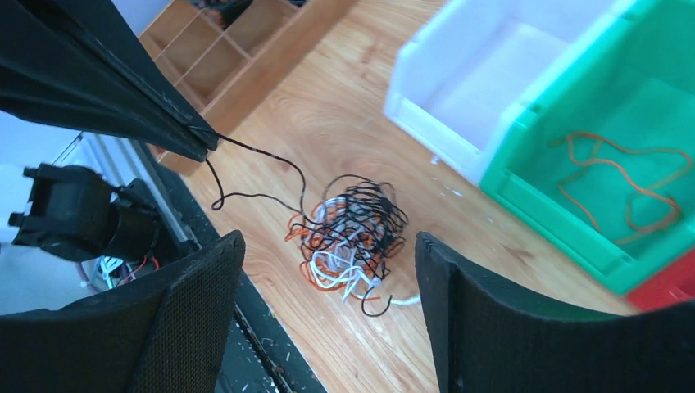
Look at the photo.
Is the wooden organiser at x=225, y=65 to the right of the gripper? Reply YES or NO.
Answer:
NO.
Look at the white bin at x=483, y=57: is the wooden organiser at x=225, y=65 to its left or its right in the photo?
Answer:
Left.
